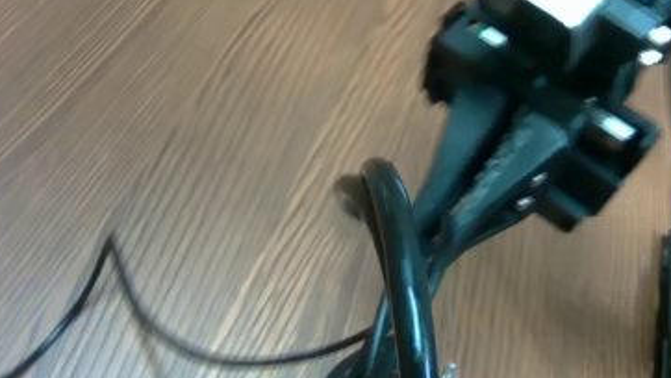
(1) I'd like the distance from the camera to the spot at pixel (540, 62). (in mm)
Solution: approximately 229 millimeters
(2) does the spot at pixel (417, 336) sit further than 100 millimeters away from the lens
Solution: no
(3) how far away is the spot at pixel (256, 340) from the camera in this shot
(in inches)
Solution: approximately 19.0 inches
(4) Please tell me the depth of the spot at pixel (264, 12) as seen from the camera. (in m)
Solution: approximately 0.667 meters
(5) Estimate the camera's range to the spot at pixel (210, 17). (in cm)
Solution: approximately 65.1 centimeters
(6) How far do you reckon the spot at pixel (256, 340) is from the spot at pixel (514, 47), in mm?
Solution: approximately 330 millimeters
